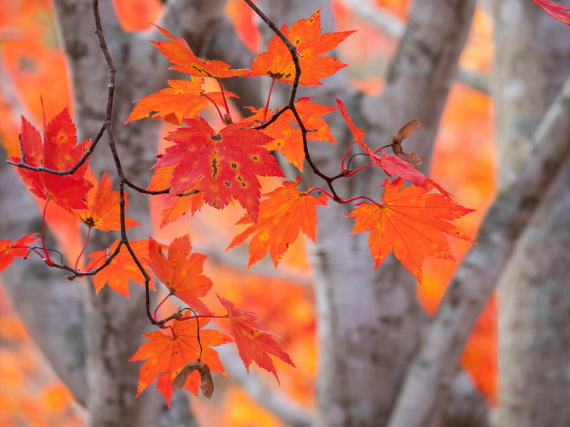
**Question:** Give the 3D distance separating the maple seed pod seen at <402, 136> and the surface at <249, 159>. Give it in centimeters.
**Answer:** 8.0 cm.

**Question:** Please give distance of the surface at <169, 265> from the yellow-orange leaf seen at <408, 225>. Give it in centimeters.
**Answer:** 12.9 cm.

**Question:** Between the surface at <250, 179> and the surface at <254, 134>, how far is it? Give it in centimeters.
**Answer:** 2.2 cm.

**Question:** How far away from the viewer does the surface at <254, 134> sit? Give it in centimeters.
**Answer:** 33.8 cm.

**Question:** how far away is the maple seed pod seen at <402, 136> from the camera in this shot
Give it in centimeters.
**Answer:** 36.1 cm.

